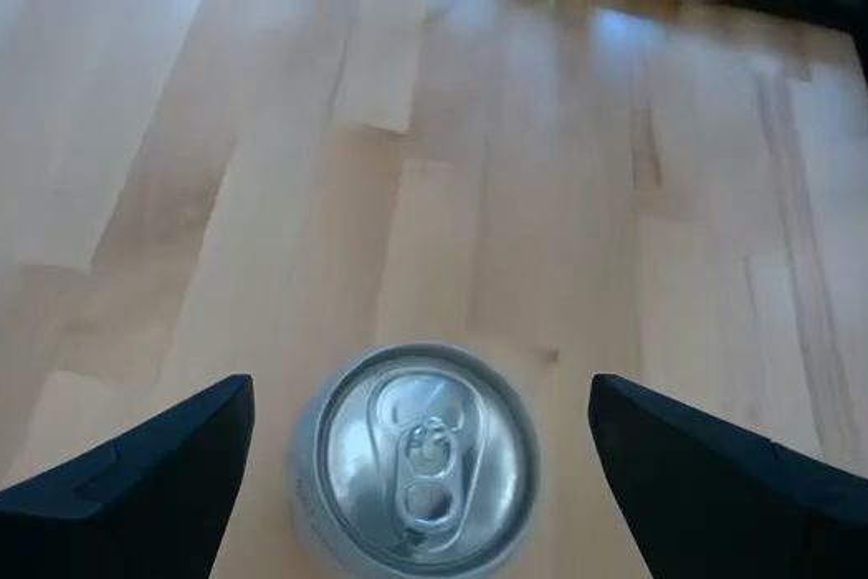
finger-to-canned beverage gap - 13.4 cm
